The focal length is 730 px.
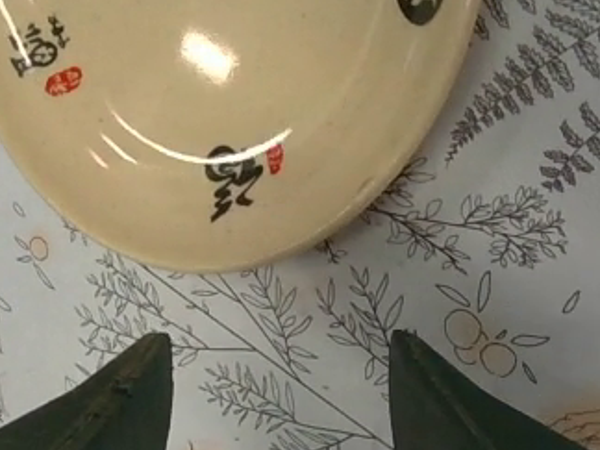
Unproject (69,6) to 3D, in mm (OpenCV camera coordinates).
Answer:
(-66, -62, 209)

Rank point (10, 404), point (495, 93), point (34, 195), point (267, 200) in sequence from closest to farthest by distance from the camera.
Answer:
point (495, 93) → point (267, 200) → point (34, 195) → point (10, 404)

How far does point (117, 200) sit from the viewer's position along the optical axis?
198 mm

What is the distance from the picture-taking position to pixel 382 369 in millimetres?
182

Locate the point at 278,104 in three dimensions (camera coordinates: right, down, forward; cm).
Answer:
(-0.5, -3.0, 18.3)

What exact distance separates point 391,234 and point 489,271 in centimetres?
2.5

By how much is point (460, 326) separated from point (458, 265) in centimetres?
1.5

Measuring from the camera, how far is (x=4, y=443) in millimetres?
87

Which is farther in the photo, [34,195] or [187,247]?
[34,195]

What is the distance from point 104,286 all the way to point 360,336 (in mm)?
86

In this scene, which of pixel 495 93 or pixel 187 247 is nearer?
pixel 495 93

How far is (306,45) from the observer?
0.177 metres

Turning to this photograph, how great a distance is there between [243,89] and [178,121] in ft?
0.074

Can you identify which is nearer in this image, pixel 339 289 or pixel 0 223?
pixel 339 289

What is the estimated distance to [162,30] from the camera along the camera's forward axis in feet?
0.645

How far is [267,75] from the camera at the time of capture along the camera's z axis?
0.183 m

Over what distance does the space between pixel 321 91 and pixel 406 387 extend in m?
0.080

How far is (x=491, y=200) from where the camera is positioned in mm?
162

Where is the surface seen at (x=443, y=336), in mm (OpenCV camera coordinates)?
(34, 26, 173)

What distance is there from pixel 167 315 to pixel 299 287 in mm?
47

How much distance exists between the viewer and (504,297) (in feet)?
0.538

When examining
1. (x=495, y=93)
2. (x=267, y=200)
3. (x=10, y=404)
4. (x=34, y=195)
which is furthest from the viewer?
(x=10, y=404)

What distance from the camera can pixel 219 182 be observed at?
0.190 meters
